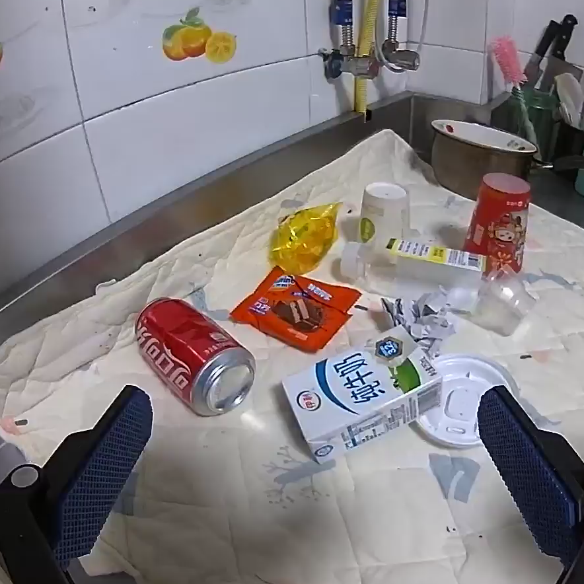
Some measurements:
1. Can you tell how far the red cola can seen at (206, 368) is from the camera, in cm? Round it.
29 cm
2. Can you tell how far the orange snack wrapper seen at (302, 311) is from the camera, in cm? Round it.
40 cm
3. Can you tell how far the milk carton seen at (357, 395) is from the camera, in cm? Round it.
28 cm
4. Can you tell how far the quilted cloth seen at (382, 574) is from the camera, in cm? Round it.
22 cm
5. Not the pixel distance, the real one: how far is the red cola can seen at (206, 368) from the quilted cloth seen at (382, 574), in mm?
197 mm
